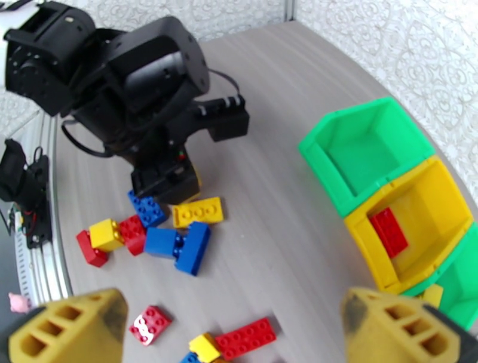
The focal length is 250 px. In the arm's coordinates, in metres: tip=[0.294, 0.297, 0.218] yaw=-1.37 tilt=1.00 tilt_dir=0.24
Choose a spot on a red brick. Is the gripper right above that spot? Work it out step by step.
Red brick: at (388, 231)
Going straight down, the gripper lands at: (248, 311)
Gap right in the picture: about 0.187 m
Gap up in the picture: about 0.080 m
Picture right, in the arm's axes = (cos(yaw), sin(yaw)) = (cos(-1.37), sin(-1.37)) = (0.199, -0.980)
Picture up, in the arm's axes = (-sin(yaw), cos(yaw)) = (0.980, 0.199)
Move = gap right * picture right + gap up * picture up = 0.187 * (0.199, -0.980) + 0.080 * (0.980, 0.199) = (0.116, -0.167) m
Goal = tip + move = (0.294, 0.297) + (0.116, -0.167) = (0.410, 0.130) m
Length of the move = sqrt(0.116^2 + (-0.167)^2) = 0.203 m
Lined up (within 0.02 m)? 0.203 >= 0.02, so no
